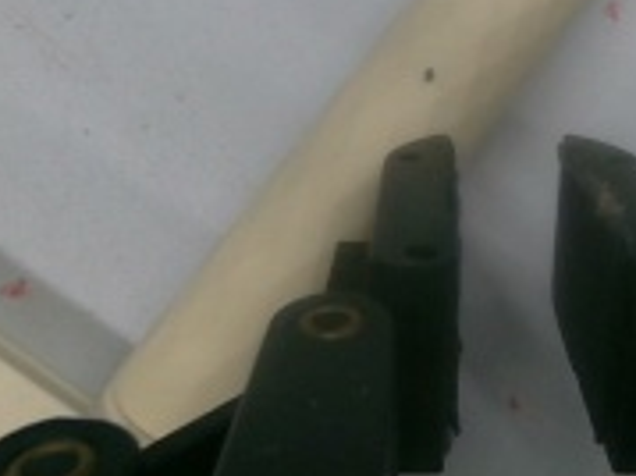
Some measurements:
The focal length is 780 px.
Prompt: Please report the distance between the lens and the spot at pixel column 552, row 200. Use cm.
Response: 12.4 centimeters.

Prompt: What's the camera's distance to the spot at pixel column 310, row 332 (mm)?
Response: 70 millimeters.

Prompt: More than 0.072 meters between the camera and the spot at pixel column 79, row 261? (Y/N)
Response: Y.

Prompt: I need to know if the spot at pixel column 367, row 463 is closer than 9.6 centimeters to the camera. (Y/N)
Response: Y.

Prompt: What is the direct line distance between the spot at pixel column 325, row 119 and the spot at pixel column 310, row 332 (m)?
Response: 0.053 meters.

